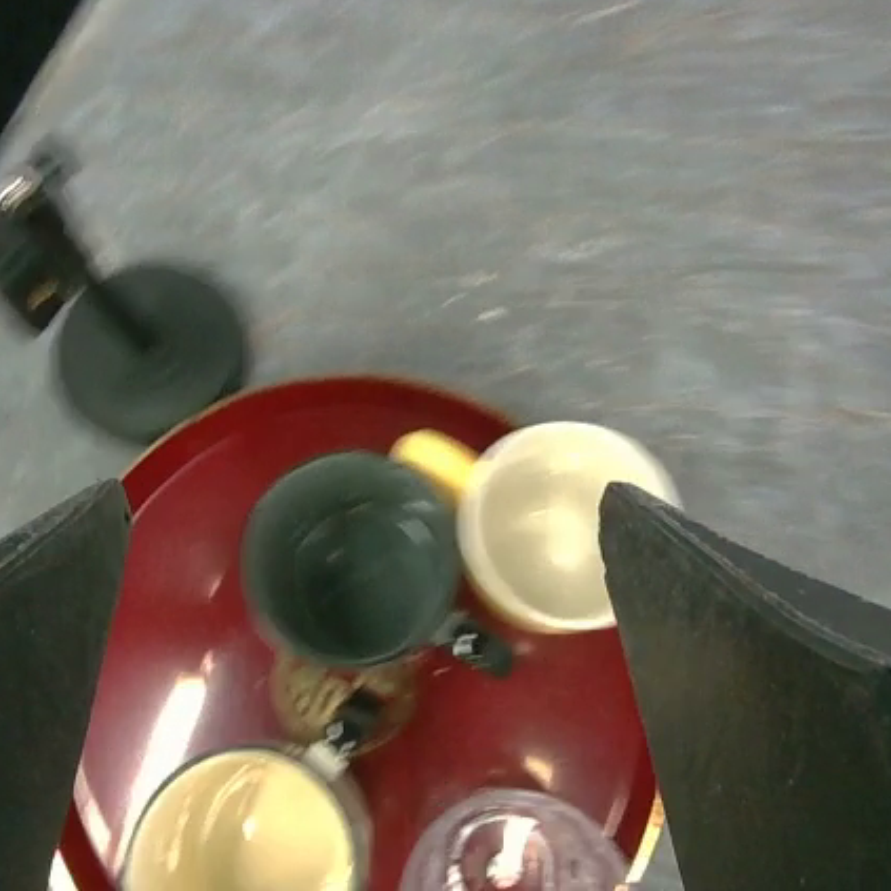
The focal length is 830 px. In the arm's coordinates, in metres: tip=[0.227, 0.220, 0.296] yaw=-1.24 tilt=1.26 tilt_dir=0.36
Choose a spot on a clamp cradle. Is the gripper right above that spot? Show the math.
Clamp cradle: pixel (150, 348)
Going straight down, the gripper lands at: (417, 624)
Gap right in the picture ≈ -0.146 m
Gap up in the picture ≈ 0.157 m
Picture right, in the arm's axes = (cos(yaw), sin(yaw)) = (cos(-1.24), sin(-1.24)) = (0.325, -0.946)
Picture up, in the arm's axes = (-sin(yaw), cos(yaw)) = (0.946, 0.325)
Move = gap right * picture right + gap up * picture up = -0.146 * (0.325, -0.946) + 0.157 * (0.946, 0.325) = (0.101, 0.189) m
New position = tip + move = (0.227, 0.220) + (0.101, 0.189) = (0.328, 0.409) m
Distance to move = sqrt(0.101^2 + 0.189^2) = 0.214 m
Lined up (within 0.02 m)? 0.214 >= 0.02, so no
